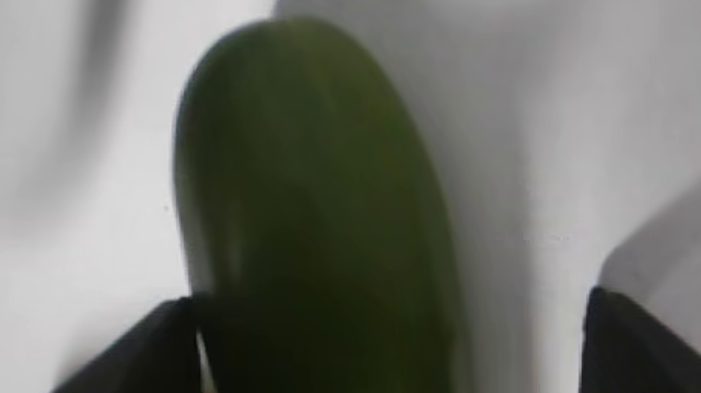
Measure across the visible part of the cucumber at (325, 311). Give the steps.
Real size ≈ 4.2 cm
Edge pixels: (201, 332), (458, 289)
Size in the image = √((458 - 201)² + (332 - 289)²) = 261 px
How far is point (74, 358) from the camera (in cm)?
17.4
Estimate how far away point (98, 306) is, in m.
0.165
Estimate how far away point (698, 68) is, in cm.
10.5
